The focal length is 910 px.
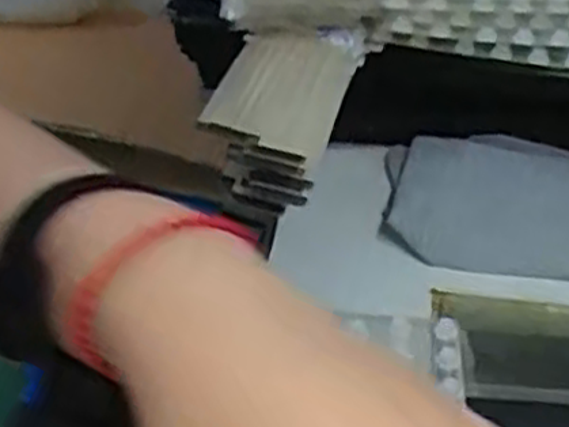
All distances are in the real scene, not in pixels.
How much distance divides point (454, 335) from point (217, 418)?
20.0cm

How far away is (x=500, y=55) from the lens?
0.454 meters

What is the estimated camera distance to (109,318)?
251 mm

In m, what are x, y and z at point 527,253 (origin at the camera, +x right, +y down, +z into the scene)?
(0.125, 0.021, 0.460)

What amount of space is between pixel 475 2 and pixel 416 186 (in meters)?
0.112

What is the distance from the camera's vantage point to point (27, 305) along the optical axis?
0.291m

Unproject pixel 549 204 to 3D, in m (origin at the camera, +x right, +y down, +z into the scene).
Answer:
(0.143, -0.005, 0.481)

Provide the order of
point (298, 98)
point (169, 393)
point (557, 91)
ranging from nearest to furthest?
point (169, 393) < point (298, 98) < point (557, 91)

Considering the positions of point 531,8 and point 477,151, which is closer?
point 531,8

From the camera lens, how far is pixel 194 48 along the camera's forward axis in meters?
0.491

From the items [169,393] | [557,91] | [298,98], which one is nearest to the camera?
[169,393]

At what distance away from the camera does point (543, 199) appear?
48.5 centimetres

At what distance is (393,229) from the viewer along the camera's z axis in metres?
0.457

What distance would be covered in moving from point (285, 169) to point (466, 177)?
0.137 m

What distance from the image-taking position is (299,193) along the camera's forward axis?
415 millimetres

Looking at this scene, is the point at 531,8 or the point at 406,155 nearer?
the point at 531,8

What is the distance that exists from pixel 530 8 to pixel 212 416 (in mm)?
299

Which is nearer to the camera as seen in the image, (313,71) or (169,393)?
(169,393)

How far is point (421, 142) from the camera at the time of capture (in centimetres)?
51.6

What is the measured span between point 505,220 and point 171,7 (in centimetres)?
21.7

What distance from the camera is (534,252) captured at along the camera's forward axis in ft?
1.507

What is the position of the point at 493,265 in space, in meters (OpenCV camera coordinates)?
(0.106, 0.027, 0.453)
